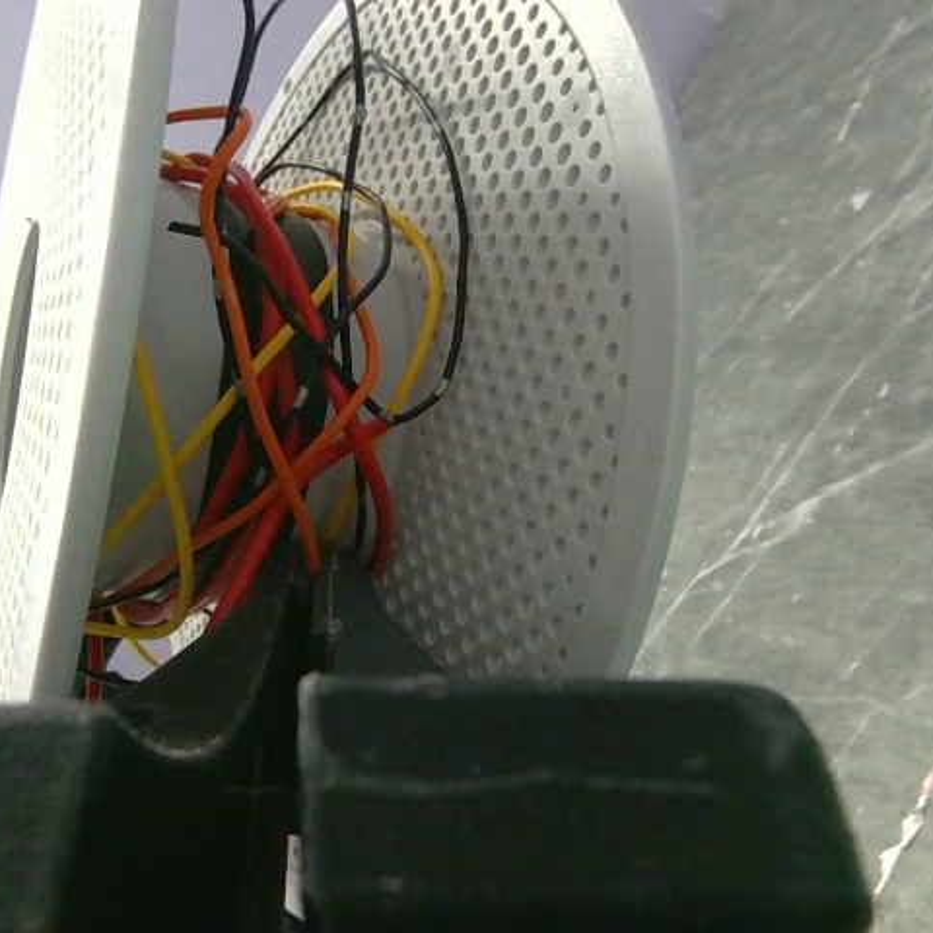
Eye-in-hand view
### I need to center on the spool at (x=547, y=389). Shift left or right?
right

